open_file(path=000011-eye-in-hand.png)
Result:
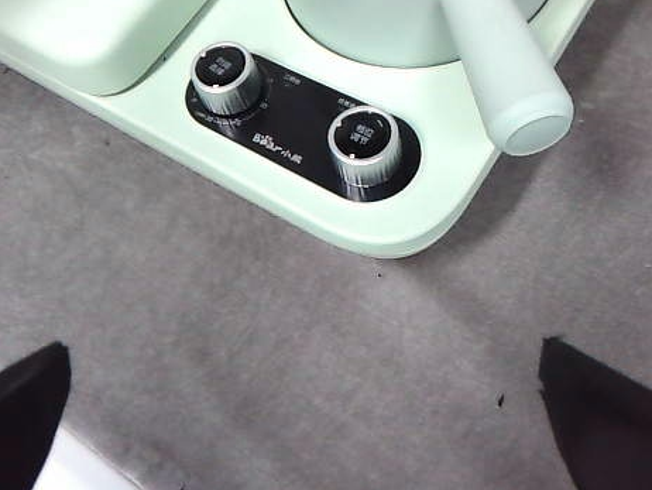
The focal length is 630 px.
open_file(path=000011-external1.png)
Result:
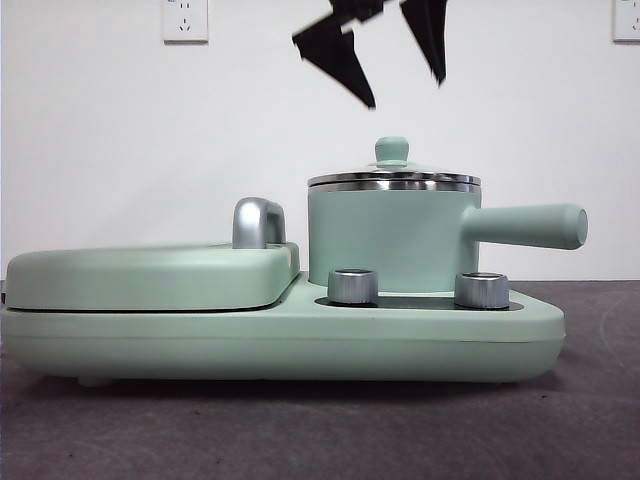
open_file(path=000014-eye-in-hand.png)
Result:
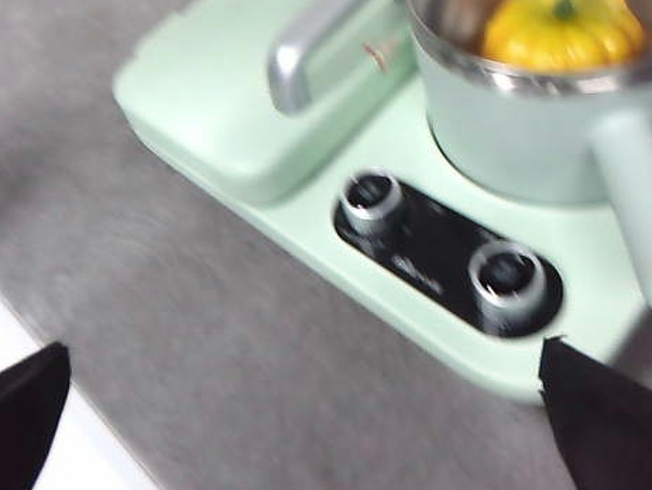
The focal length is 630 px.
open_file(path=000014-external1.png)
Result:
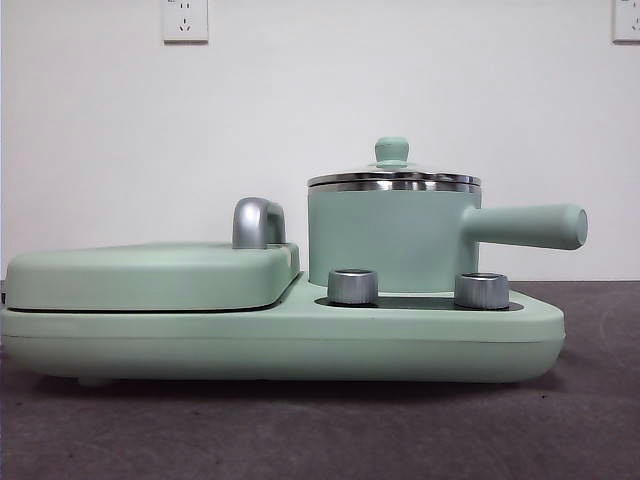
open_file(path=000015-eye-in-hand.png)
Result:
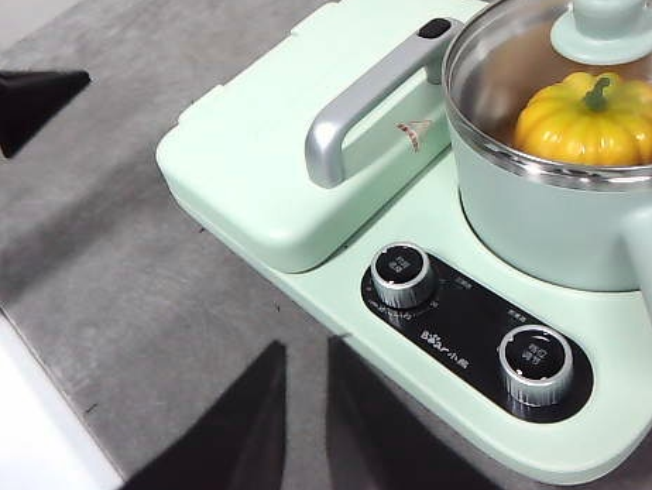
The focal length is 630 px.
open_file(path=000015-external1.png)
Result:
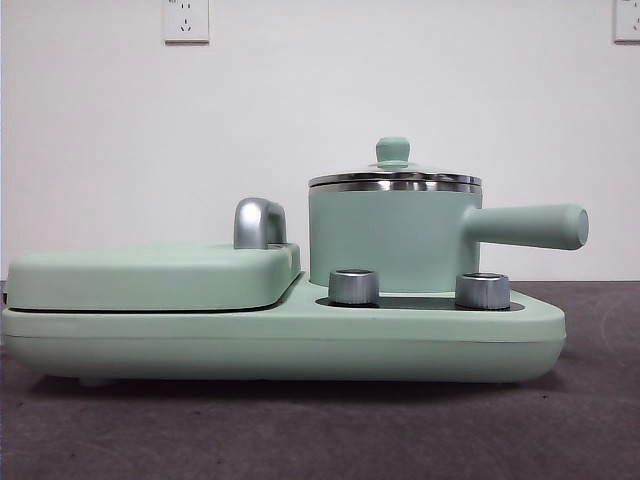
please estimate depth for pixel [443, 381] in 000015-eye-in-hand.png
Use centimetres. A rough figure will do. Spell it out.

thirty-three centimetres

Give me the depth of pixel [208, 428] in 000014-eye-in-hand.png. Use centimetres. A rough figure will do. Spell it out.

thirty-eight centimetres

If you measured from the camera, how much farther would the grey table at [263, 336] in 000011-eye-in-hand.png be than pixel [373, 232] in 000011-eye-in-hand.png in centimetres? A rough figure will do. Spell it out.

five centimetres

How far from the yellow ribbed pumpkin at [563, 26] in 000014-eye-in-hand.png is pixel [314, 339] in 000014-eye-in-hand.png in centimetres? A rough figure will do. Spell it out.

twenty-two centimetres

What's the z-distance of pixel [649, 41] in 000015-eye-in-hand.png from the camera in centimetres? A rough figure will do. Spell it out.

twenty-nine centimetres

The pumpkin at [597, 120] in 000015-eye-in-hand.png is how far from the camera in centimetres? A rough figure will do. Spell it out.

thirty-five centimetres

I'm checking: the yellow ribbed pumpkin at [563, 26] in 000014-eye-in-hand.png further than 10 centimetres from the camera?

yes

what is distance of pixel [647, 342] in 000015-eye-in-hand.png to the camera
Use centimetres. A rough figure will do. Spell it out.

thirty-two centimetres

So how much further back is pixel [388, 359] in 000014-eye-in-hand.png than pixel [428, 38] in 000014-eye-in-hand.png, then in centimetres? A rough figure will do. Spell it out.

seven centimetres

